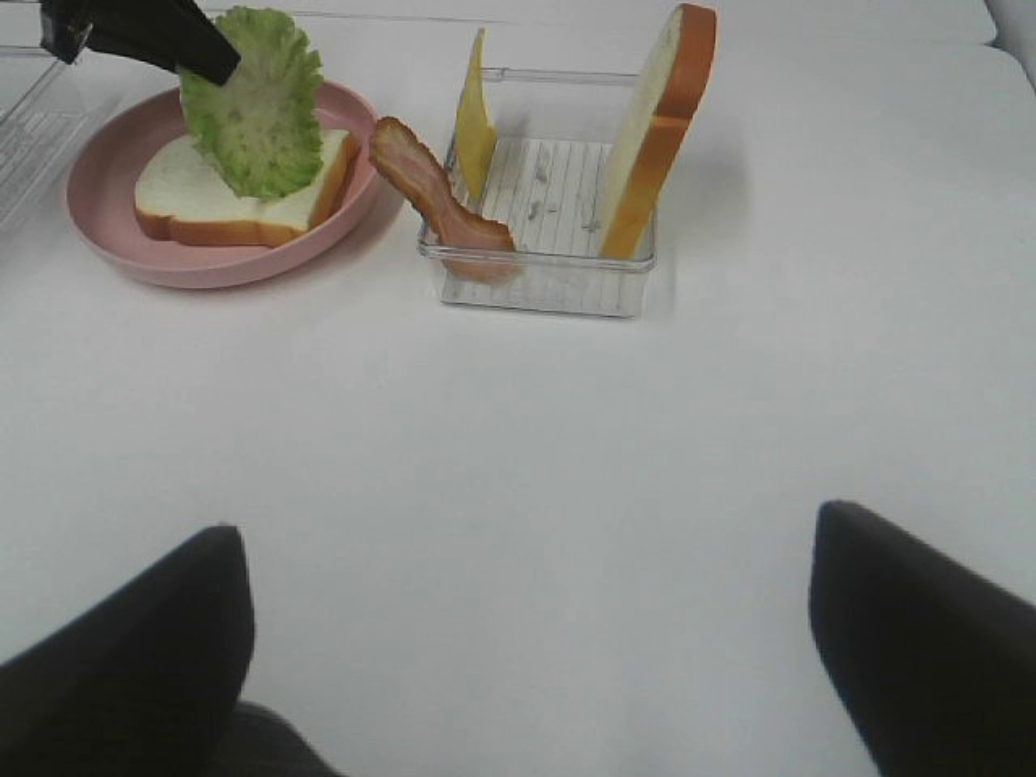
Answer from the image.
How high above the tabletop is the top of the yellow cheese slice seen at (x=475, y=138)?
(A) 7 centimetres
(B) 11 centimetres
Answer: (A)
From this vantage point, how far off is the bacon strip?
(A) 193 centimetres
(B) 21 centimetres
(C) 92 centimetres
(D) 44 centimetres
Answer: (D)
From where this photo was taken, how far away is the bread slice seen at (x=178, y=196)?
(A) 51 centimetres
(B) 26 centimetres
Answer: (A)
